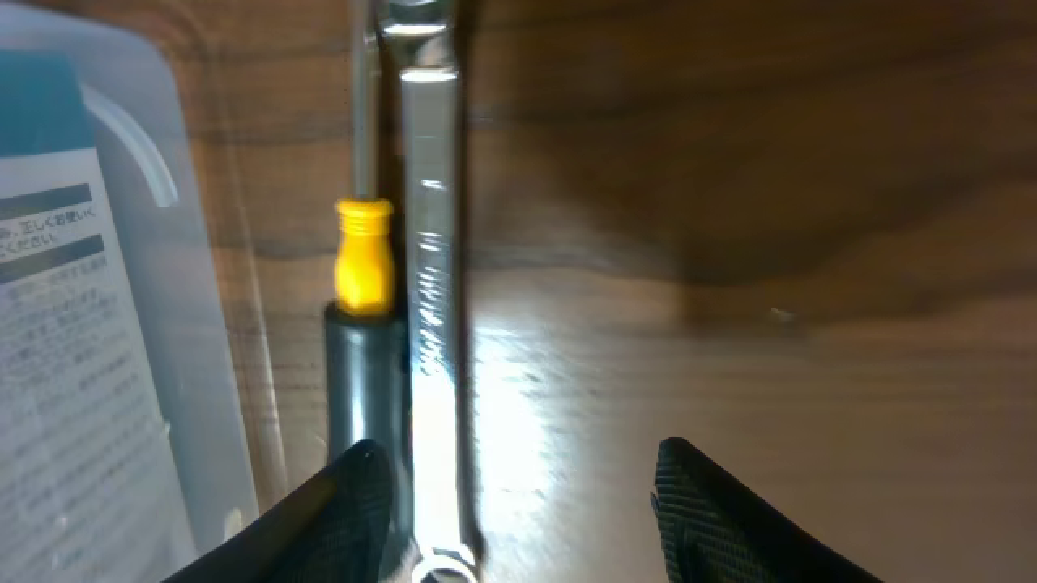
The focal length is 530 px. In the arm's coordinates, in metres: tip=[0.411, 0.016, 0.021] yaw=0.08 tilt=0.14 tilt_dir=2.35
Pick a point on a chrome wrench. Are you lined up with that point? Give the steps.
Chrome wrench: pixel (409, 33)
Going straight down, the gripper lands at: (526, 389)
Gap right in the image ≈ -0.023 m
Gap up in the image ≈ 0.078 m
Image right, in the arm's axes = (cos(yaw), sin(yaw)) = (cos(0.08), sin(0.08)) = (0.997, 0.080)
Image up, in the arm's axes = (-sin(yaw), cos(yaw)) = (-0.080, 0.997)
Move = gap right · image right + gap up · image up = -0.023 · (0.997, 0.080) + 0.078 · (-0.080, 0.997) = (-0.029, 0.076) m
New position = tip + move = (0.411, 0.016) + (-0.029, 0.076) = (0.382, 0.092) m
Length of the move = √((-0.029)² + 0.076²) = 0.081 m
Lined up (within 0.02 m)? 0.081 ≥ 0.02, so no
